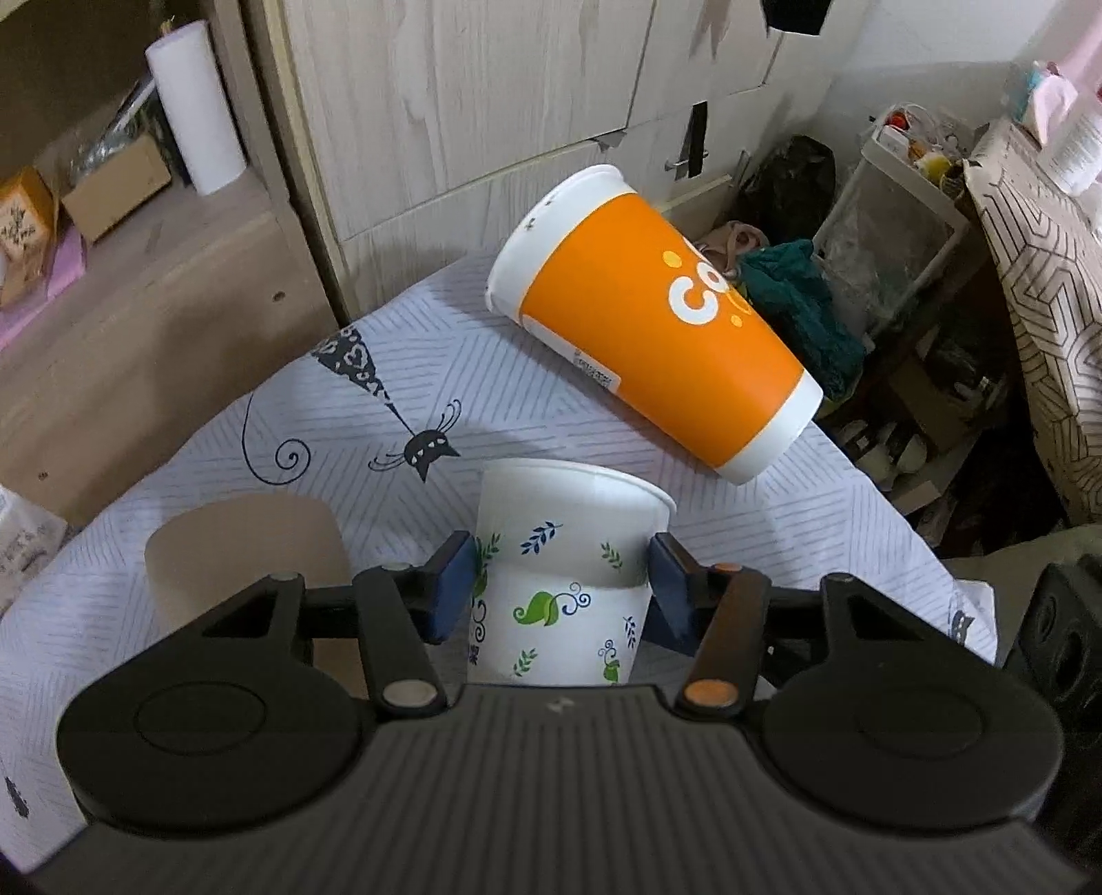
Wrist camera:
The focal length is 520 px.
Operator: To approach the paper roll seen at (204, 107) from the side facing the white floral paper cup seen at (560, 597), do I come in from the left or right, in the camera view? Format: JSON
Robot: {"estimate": "right"}
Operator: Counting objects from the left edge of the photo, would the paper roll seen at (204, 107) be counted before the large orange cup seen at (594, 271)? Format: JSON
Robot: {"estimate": "yes"}
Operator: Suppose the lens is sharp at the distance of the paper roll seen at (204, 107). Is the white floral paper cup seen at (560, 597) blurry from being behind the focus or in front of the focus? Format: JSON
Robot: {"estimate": "in front of the focus"}
